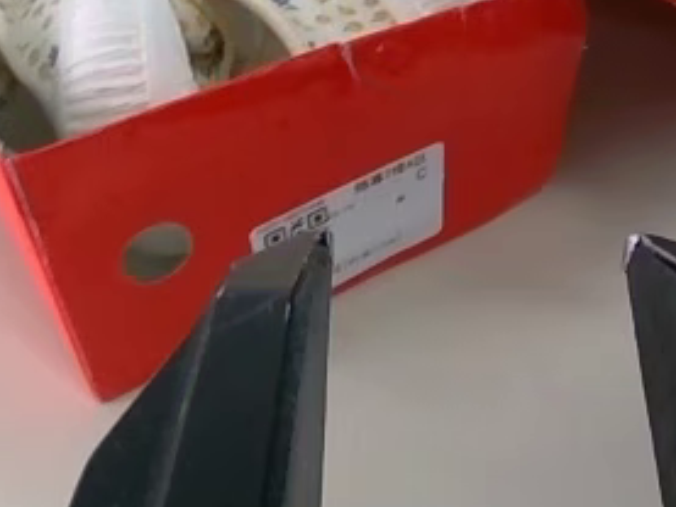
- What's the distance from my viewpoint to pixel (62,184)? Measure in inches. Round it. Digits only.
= 7
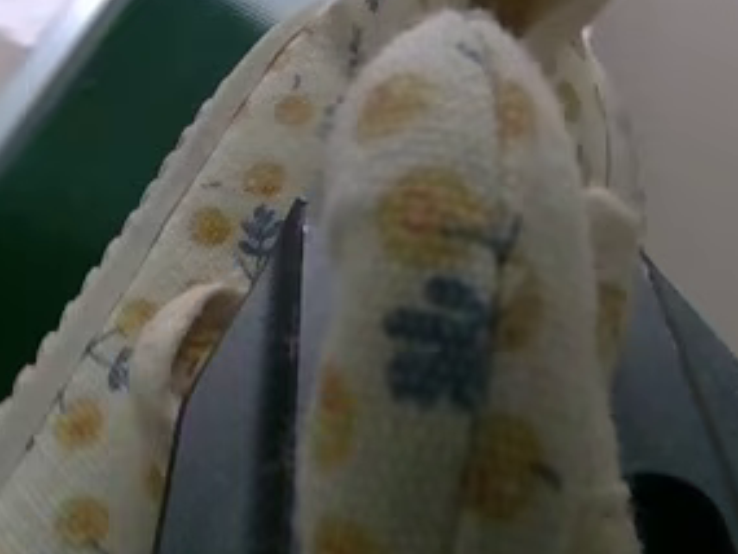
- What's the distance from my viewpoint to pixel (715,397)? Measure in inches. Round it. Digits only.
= 3
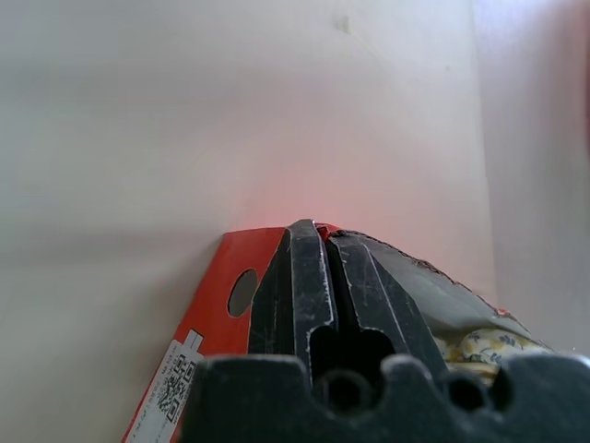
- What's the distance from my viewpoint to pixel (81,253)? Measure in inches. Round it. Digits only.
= 5
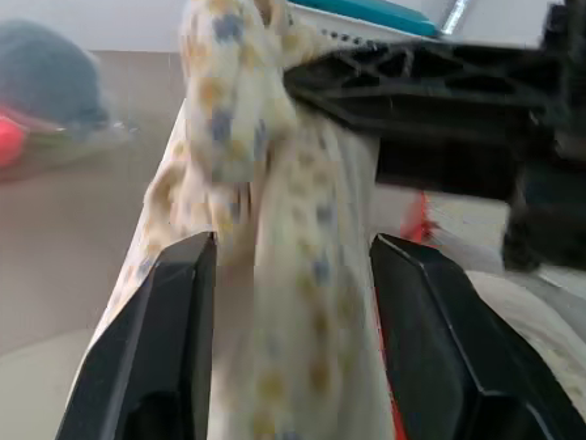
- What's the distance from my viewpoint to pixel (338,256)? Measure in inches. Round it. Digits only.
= 5
